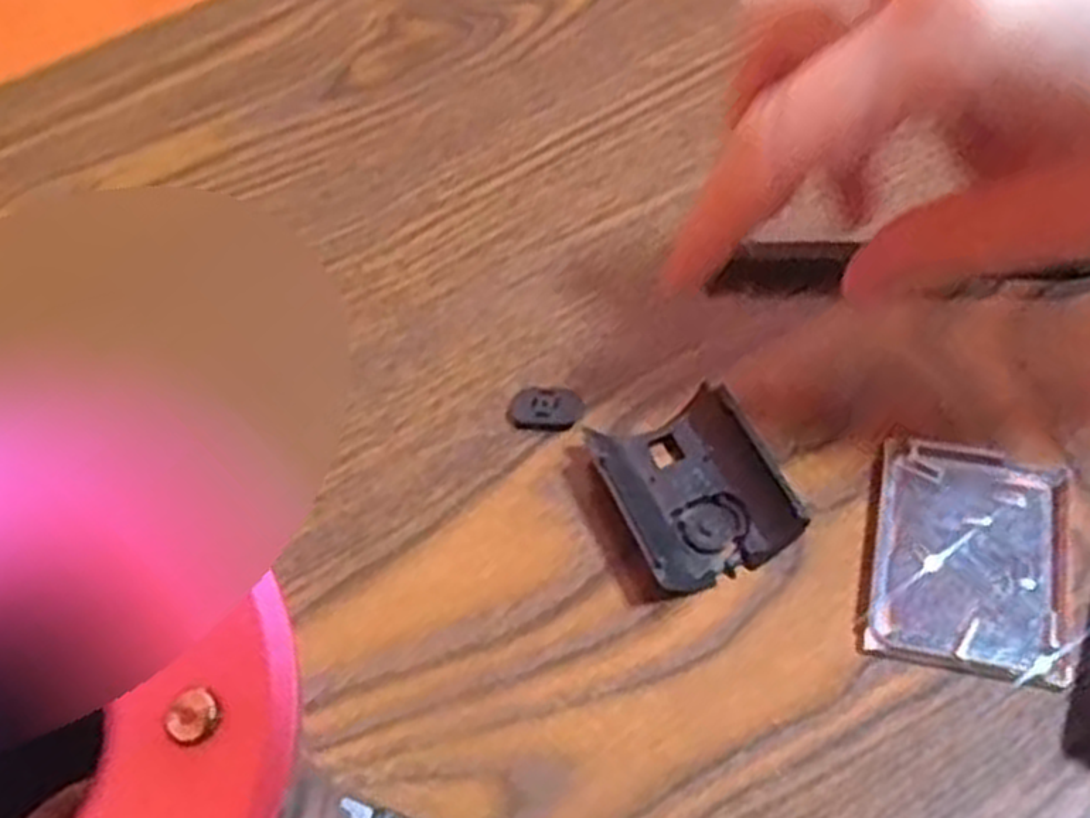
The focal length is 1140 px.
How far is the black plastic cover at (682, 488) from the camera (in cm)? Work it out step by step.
Edge pixels: (583, 428), (808, 523)
Physical size ~ 5.2 cm
Size in the image = sqrt((808 - 583)**2 + (523 - 428)**2) = 244 px
Distance from the camera = focal length * physical size / size in the image = 1140 * 5.2 / 244 = 24.3 cm
